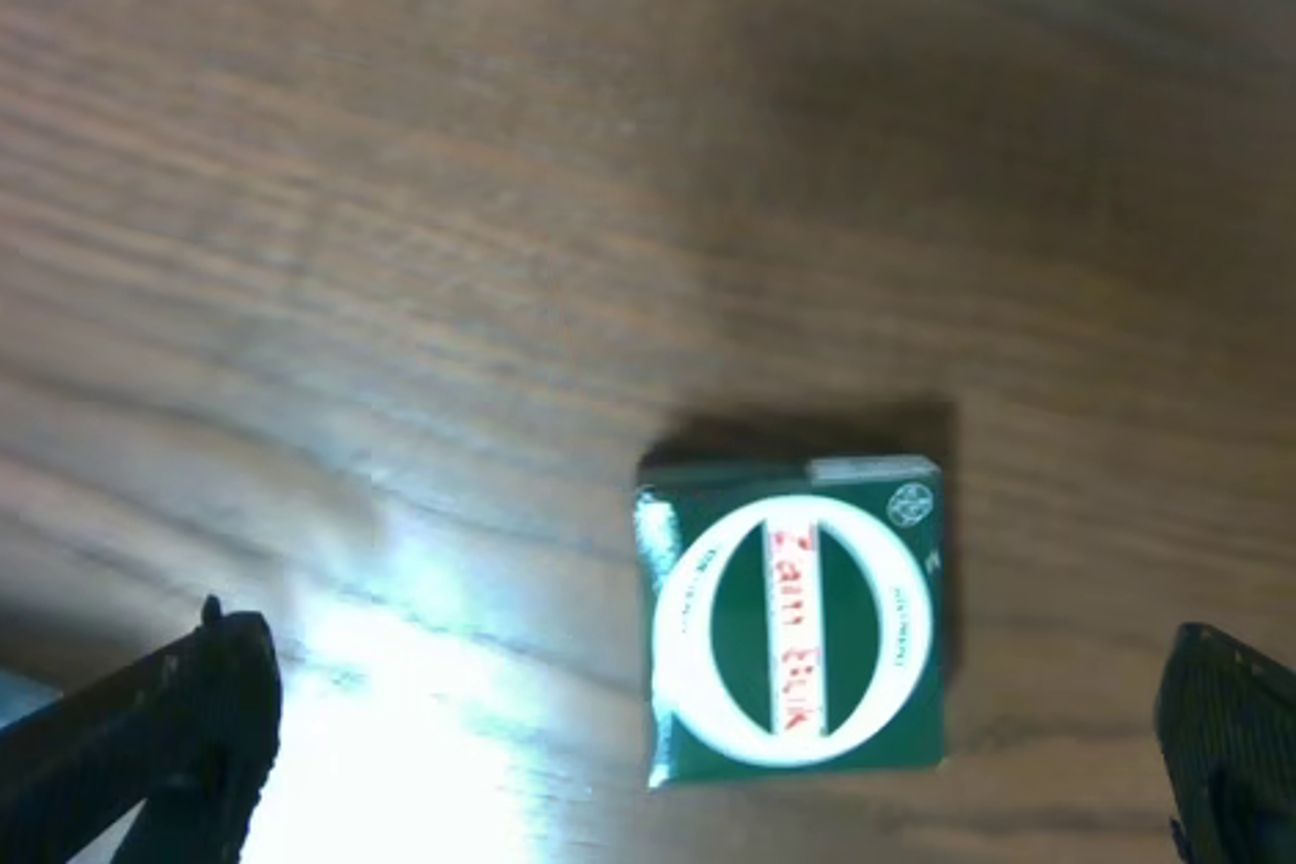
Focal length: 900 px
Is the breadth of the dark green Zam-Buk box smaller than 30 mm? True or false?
False

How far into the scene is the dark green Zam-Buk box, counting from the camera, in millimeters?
~181 mm

